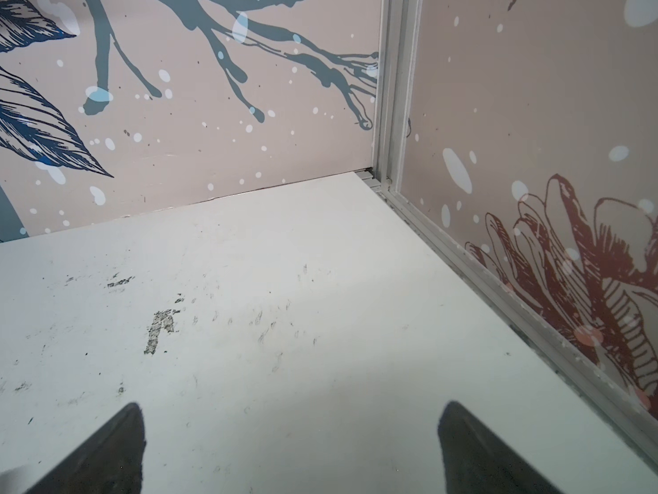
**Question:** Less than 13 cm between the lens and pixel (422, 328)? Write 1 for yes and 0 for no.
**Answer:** 0

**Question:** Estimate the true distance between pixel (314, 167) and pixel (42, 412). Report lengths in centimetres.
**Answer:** 43.4 cm

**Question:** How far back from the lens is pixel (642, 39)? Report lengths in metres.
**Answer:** 0.213 m

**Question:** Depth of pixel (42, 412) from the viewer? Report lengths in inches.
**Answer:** 7.7 in

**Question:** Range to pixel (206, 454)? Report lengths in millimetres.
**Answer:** 183 mm

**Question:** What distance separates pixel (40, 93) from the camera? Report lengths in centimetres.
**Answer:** 33.4 cm

